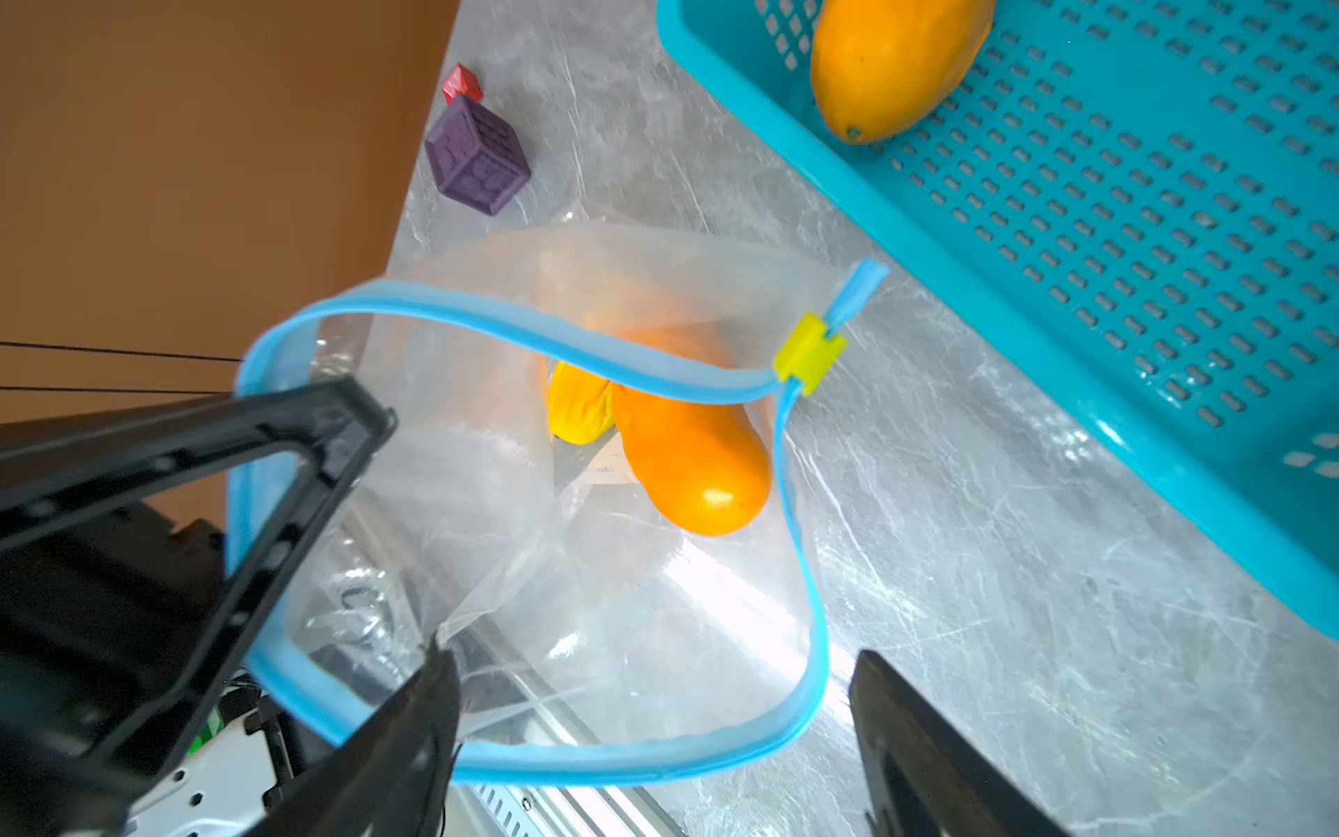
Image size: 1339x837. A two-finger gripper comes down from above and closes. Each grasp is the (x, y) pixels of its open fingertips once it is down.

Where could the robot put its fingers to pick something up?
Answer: [[460, 213], [504, 107]]

